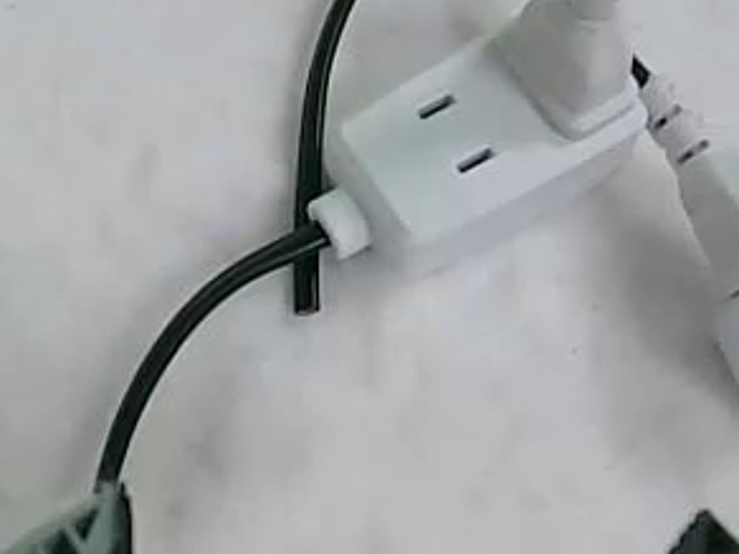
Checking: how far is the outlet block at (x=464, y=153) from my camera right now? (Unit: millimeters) 192 mm
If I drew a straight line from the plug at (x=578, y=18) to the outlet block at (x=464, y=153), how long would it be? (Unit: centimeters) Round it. 3 cm
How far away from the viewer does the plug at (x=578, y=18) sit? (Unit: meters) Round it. 0.18 m
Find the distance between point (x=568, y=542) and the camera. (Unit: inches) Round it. 8 in
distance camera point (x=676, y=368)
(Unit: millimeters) 203 mm
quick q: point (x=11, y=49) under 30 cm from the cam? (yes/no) yes
